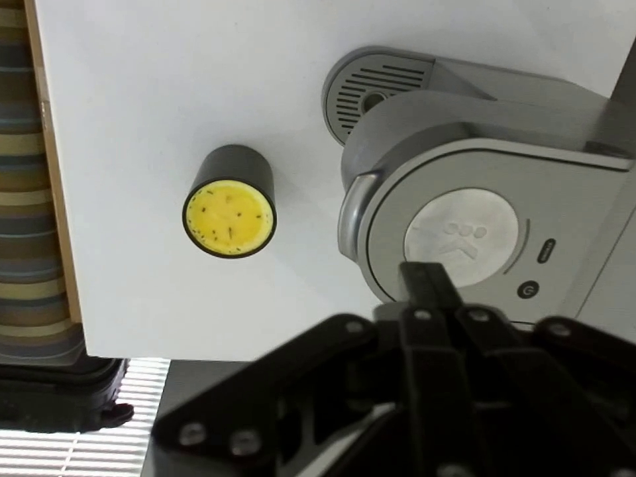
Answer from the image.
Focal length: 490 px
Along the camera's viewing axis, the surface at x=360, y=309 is 25.9in out.
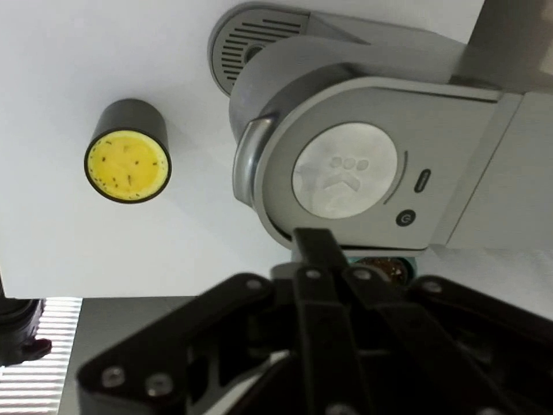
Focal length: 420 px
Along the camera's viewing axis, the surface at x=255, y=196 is 9.5in out.
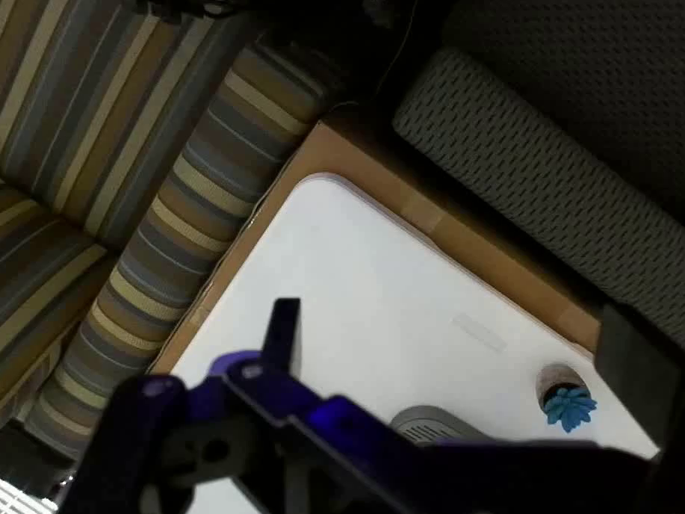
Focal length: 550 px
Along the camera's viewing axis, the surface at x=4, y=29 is 36.8in out.
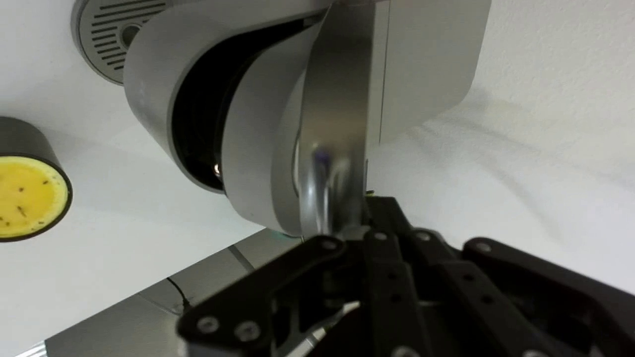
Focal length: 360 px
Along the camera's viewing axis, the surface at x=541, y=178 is 21.8in out.
